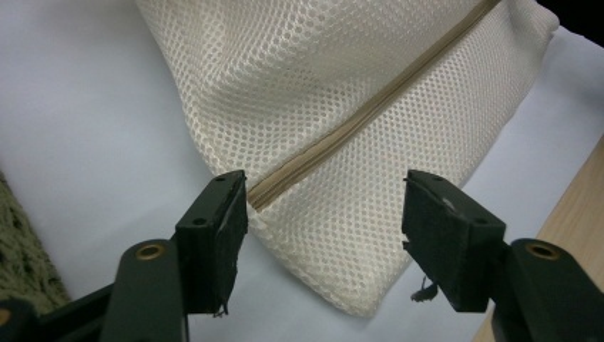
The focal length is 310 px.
[request] Am I right that the spot at pixel (297, 257) is closer to the camera than the spot at pixel (402, 113), or not? (yes/no)
[reply] yes
[request] Calculate the distance from the spot at pixel (402, 113) to the spot at pixel (32, 60). (Unit: cm) No need to be exact. Spell it out.
[reply] twenty-four centimetres
[request] For this image, determine the depth of the spot at pixel (259, 204). (Unit: cm) No need to be exact. Spell it out.
[reply] fourteen centimetres
[request] Would the spot at pixel (32, 60) be farther from the viewpoint than the spot at pixel (285, 302)? (yes/no)
[reply] yes
[request] Pick the farther one: the spot at pixel (486, 250) or the spot at pixel (338, 74).
[reply] the spot at pixel (338, 74)
[request] Next, the distance between the spot at pixel (259, 204) and the spot at pixel (486, 250). (Unit: cm) No need to be exact. Spell it out.
[reply] ten centimetres
[request] Roughly how far is the spot at pixel (338, 74) from the spot at pixel (297, 257) in the actual scene? (Unit: cm) No need to be exact. Spell it out.
[reply] ten centimetres
